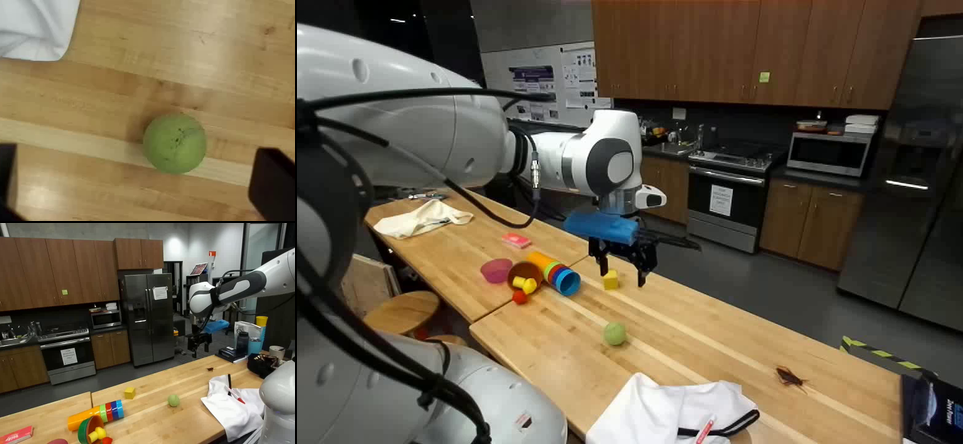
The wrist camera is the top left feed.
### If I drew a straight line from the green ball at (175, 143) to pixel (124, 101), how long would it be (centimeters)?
7.5 centimeters

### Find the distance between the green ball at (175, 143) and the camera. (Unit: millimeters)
448 millimeters

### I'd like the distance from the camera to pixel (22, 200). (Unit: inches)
19.4 inches

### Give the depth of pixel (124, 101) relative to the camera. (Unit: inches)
18.9 inches

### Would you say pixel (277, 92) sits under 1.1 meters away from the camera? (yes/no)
yes

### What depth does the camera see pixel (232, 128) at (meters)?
0.515 meters

